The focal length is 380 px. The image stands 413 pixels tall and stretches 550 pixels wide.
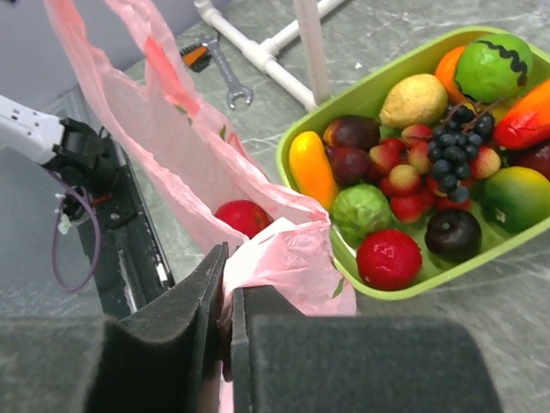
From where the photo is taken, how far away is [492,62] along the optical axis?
0.453m

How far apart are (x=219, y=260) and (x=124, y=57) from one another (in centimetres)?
84.1

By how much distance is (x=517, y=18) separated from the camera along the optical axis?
0.614 metres

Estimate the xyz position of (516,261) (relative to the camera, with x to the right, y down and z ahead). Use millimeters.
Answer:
(291, 67, 483)

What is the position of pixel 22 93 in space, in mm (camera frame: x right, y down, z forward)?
(-545, -243, 777)

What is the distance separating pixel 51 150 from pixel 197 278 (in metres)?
0.539

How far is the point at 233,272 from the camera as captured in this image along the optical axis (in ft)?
0.362

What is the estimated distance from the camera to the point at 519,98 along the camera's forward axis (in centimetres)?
48.5

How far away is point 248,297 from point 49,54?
33.93 inches

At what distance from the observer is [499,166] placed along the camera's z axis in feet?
1.592

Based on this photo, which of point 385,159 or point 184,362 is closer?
point 184,362

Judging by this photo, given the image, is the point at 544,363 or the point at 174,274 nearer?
the point at 544,363

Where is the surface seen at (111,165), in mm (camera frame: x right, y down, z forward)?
(-293, -72, 659)

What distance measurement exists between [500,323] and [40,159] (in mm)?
653

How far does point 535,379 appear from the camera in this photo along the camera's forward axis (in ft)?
1.421

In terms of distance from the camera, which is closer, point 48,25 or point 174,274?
point 174,274

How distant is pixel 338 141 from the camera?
526 mm

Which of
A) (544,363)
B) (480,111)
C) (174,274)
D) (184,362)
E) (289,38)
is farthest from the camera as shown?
(289,38)

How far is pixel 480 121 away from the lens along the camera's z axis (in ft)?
1.558

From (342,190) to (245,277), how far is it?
1.353ft

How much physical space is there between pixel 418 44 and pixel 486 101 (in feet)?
0.697

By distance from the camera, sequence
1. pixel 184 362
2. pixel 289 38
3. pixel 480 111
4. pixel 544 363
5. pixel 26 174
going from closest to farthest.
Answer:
pixel 184 362 < pixel 544 363 < pixel 480 111 < pixel 289 38 < pixel 26 174

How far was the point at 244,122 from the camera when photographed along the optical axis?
0.666m
